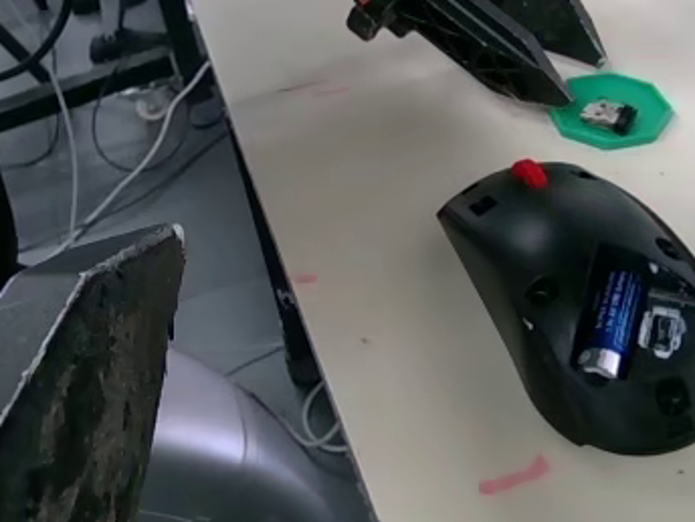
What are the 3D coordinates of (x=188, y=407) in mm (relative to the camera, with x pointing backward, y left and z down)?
(-452, 89, 81)

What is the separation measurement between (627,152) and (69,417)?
257 millimetres

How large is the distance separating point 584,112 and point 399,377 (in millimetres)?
135

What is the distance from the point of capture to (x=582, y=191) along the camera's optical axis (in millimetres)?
241

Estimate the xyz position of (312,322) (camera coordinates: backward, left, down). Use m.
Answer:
(-0.252, 0.011, 0.019)

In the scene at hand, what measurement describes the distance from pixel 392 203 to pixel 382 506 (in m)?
0.115

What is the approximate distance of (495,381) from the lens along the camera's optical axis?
0.227 metres

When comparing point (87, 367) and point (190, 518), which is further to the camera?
point (190, 518)

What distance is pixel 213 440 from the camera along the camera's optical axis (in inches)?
17.98

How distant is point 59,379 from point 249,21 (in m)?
0.351

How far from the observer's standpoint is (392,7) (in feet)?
0.983

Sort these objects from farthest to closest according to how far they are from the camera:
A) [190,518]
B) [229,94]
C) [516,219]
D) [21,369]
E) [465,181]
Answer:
[190,518], [229,94], [465,181], [516,219], [21,369]

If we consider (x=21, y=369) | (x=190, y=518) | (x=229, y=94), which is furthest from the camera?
(x=190, y=518)

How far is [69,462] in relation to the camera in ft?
0.232

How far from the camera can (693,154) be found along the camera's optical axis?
281mm

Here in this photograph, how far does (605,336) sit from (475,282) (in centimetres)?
5.0

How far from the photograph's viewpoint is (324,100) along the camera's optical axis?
333mm

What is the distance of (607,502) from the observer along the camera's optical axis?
19.7 centimetres

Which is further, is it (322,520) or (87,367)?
(322,520)

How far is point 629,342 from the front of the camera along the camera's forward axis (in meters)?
0.206

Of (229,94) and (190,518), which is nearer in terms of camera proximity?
(229,94)

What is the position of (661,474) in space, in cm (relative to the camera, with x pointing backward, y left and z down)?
(-20.1, -8.0, 5.4)

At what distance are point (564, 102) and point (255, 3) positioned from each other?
18.2cm
